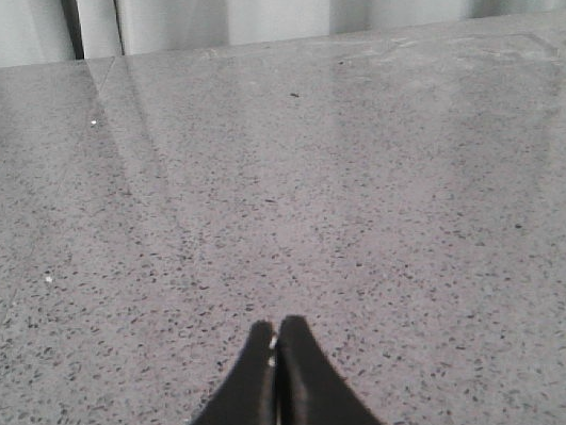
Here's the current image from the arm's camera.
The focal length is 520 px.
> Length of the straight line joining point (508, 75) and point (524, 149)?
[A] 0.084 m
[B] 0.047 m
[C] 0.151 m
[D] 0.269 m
C
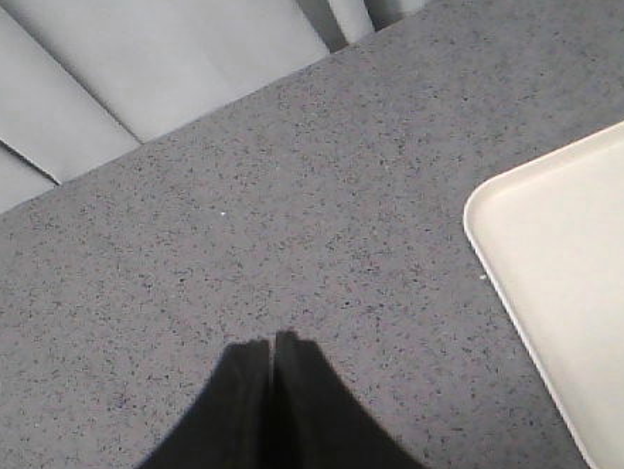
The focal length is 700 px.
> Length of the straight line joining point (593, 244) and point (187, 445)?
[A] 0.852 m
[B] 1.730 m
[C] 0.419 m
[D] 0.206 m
C
